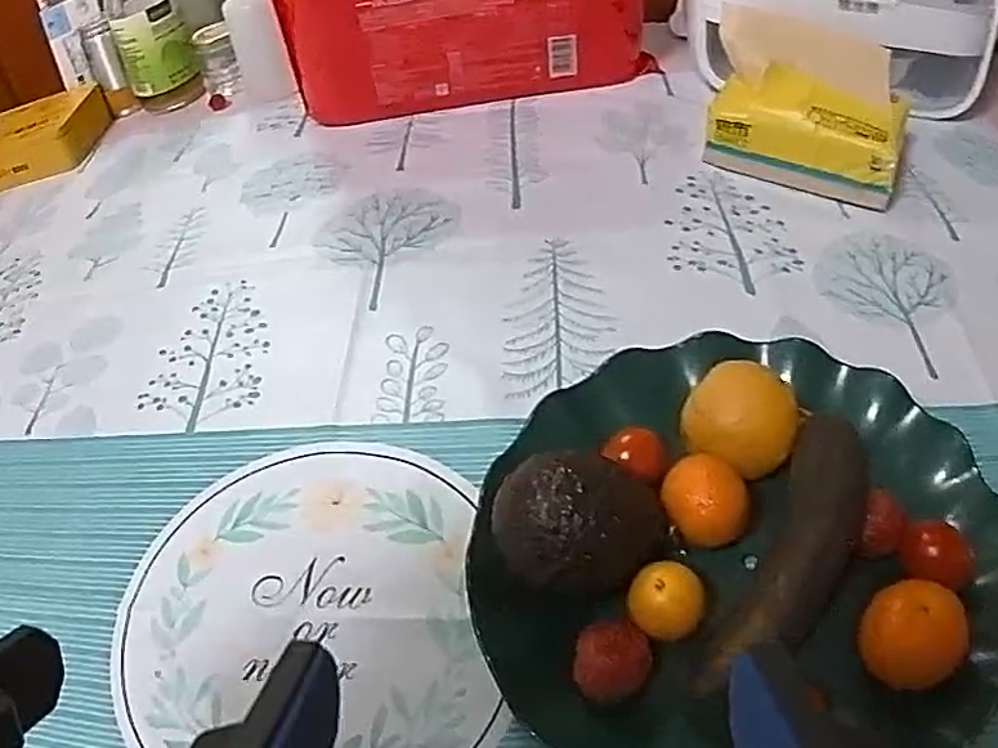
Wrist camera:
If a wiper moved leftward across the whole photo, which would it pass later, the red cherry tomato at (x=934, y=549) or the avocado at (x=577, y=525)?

The avocado

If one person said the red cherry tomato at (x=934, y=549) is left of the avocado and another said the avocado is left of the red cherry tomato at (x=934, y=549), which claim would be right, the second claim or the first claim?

The second claim

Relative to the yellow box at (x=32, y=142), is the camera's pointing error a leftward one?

No

